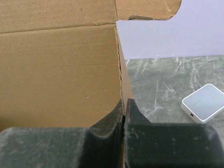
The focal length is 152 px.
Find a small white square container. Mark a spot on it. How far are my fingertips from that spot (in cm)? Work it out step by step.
Where the fingertips would meet: at (127, 102), depth ≈ 14.9 cm
Small white square container: at (206, 102), depth ≈ 35.9 cm
Ahead = object depth − fingertip depth = 35.9 − 14.9 = 21.0 cm
Right of the fingertips ≈ 17.9 cm
Down from the fingertips ≈ 2.7 cm
Total distance = √(ahead² + right² + down²) = √(21.0² + 17.9² + 2.7²) = 27.7 cm
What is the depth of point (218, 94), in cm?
37.1
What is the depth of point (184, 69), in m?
0.467
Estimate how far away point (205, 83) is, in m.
0.425
